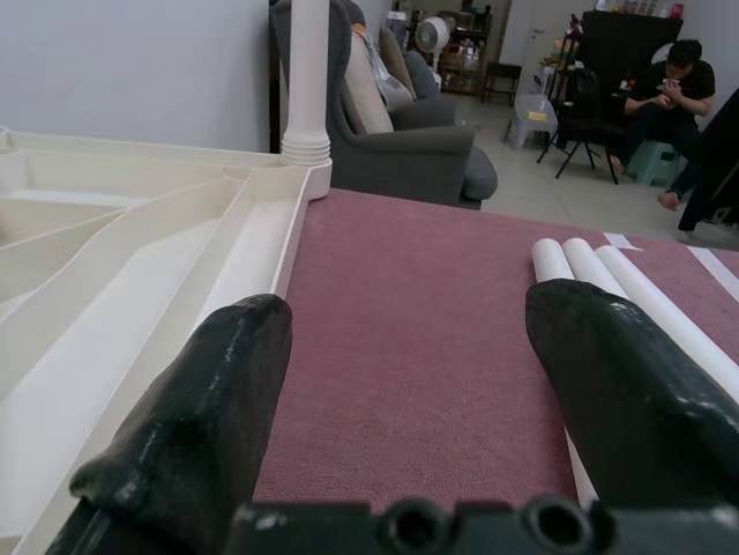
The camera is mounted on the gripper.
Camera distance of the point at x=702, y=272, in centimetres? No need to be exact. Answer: Looks like 48 cm.
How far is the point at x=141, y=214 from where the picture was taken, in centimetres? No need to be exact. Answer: Maybe 37 cm.
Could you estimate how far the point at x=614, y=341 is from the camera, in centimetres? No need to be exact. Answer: It's roughly 7 cm from the lens.
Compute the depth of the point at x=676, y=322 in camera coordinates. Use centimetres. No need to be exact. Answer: 32 cm or so.
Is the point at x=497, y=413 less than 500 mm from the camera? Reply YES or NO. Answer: YES
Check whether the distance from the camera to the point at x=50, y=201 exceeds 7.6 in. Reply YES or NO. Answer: YES
